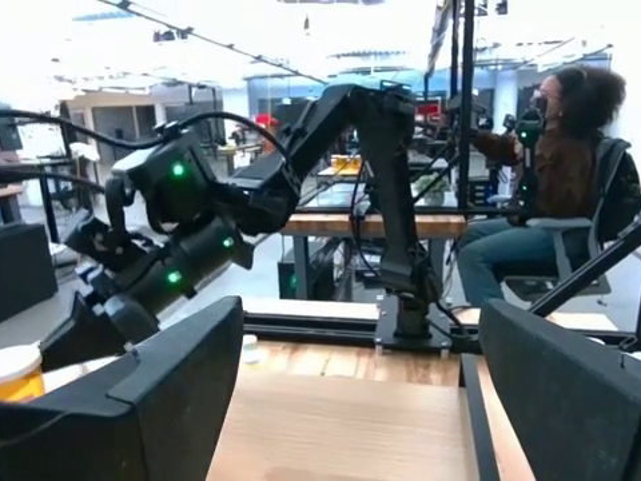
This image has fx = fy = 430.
Q: What distance separates the spot at (247, 221) from the camera in feet?
A: It's roughly 1.4 feet from the lens.
Q: Camera distance of the spot at (103, 52) in feet?
A: About 15.5 feet.
Q: Which one's further back, the spot at (119, 95) or the spot at (462, 365)?
A: The spot at (119, 95).
Q: Based on this photo, what's the distance between the spot at (338, 32) and the spot at (576, 436) in feet?
A: My estimate is 17.1 feet.
Q: From the camera, how far is the spot at (576, 436) in feet?
A: I'd say 0.2 feet.
Q: How far is the spot at (338, 32) from me, looking through this camera in feet?
A: The spot at (338, 32) sits about 15.6 feet away.
